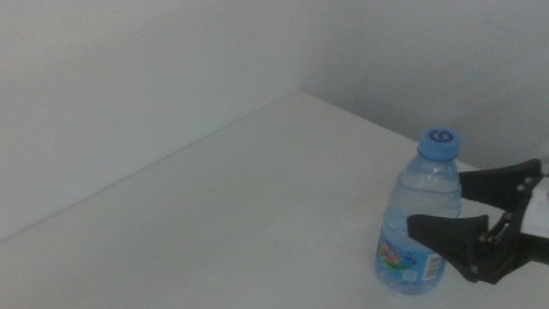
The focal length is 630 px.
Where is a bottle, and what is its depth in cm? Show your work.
Position in the image: (427, 192)
Opposite edges: (390, 201), (448, 216)
Apparent span = sqrt((448 - 390)**2 + (216 - 201)**2) = 60 px
Actual span ~ 5.0 cm
Distance = focal length * actual span / apparent span = 630 * 5.0 / 60 = 52.5 cm
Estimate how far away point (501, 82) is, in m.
0.838
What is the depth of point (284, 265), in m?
0.651
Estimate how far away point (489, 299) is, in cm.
59.9
